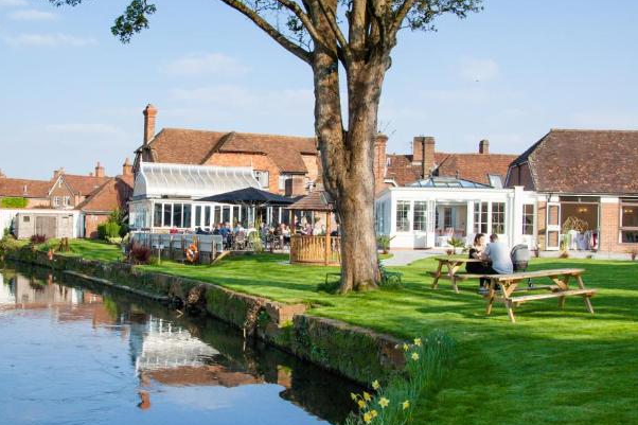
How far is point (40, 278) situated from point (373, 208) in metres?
22.6

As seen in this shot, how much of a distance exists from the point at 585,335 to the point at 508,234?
2395cm

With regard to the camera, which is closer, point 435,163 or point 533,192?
point 533,192

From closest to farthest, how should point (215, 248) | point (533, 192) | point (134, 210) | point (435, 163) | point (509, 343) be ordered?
point (509, 343)
point (215, 248)
point (533, 192)
point (134, 210)
point (435, 163)

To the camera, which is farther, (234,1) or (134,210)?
(134,210)

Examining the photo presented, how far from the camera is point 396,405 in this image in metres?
6.85

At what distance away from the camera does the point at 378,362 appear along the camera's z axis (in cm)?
1045

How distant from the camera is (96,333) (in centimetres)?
1686

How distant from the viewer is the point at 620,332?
9717 millimetres

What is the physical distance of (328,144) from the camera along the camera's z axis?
48.6 feet

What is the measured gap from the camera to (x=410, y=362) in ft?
28.7

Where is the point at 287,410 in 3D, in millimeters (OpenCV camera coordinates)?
(-431, 2723, 10306)

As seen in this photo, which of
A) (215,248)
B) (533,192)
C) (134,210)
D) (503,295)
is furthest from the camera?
(134,210)

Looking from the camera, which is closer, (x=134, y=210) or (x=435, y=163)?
(x=134, y=210)

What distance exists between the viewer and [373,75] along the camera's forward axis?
14603 mm

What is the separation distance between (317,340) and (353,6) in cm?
675

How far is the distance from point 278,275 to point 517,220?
15.2 m

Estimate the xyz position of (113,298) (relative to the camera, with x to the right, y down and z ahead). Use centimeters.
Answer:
(-695, 291, 2500)

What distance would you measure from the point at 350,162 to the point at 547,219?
22.0 m

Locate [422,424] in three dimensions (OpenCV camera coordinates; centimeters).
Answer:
(87, 181, 652)

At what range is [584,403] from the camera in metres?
6.48

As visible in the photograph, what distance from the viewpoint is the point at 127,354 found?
14.2 m

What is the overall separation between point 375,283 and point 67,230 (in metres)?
43.9
